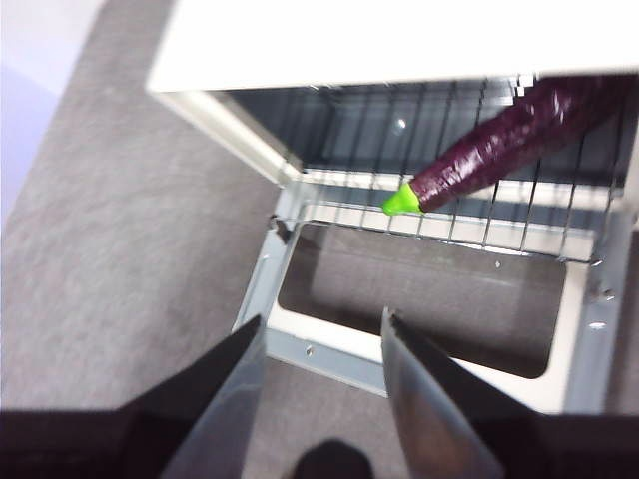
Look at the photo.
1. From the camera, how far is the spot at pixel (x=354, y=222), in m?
Roughly 0.388 meters from the viewpoint.
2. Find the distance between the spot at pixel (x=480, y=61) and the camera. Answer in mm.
The spot at pixel (x=480, y=61) sits about 193 millimeters away.
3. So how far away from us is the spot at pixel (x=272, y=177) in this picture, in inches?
About 16.5 inches.
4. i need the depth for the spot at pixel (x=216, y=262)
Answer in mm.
Roughly 501 millimeters from the viewpoint.
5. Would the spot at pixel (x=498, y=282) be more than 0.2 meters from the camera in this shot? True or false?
True.
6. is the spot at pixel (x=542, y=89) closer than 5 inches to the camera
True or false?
False.
